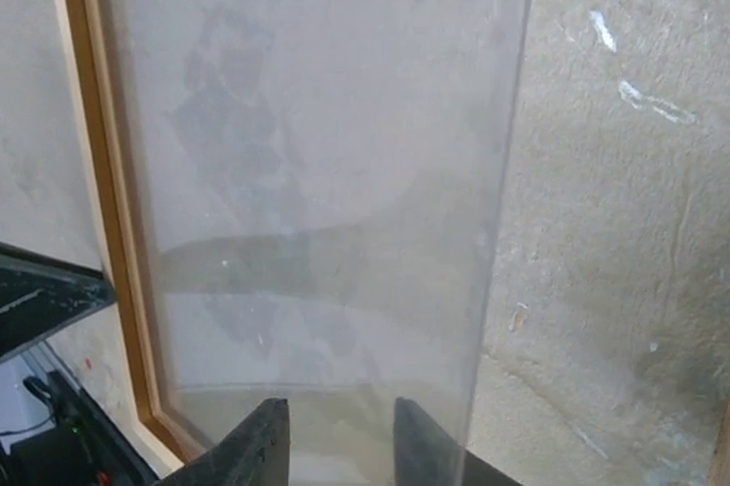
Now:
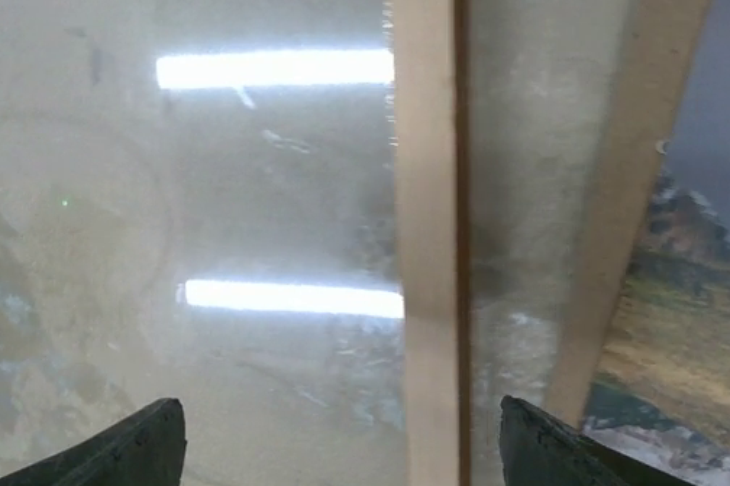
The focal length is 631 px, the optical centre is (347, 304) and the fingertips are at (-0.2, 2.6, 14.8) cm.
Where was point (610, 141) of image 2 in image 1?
out of view
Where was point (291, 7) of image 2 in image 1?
out of view
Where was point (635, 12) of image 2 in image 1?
out of view
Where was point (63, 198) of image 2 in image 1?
[354, 135]
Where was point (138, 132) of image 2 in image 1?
[454, 63]
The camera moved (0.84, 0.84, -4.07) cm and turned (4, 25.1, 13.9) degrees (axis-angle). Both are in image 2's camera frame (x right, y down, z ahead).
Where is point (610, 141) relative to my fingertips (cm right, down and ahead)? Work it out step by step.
Same point in image 1: out of view, so can't triangulate
Depth by eye: about 15.5 cm
Right of the camera = (x - centre x) * depth / focal length = (610 - 347) * 15.5 / 631 = 6.5 cm
Down from the camera = (y - centre y) * depth / focal length = (141 - 304) * 15.5 / 631 = -4.0 cm
From the fingertips = (right, down, depth) - fingertips = (6.5, -4.0, 15.5) - (-0.2, 2.6, 14.8) = (6.7, -6.6, 0.7) cm
Between the fingers? no
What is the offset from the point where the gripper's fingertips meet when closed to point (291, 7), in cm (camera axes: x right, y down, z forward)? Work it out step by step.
Same point in image 1: out of view, so can't triangulate
Depth by eye: about 17.0 cm
Right of the camera = (x - centre x) * depth / focal length = (291 - 347) * 17.0 / 631 = -1.5 cm
Down from the camera = (y - centre y) * depth / focal length = (7 - 304) * 17.0 / 631 = -8.0 cm
From the fingertips = (right, down, depth) - fingertips = (-1.5, -8.0, 17.0) - (-0.2, 2.6, 14.8) = (-1.3, -10.6, 2.2) cm
Between the fingers? no
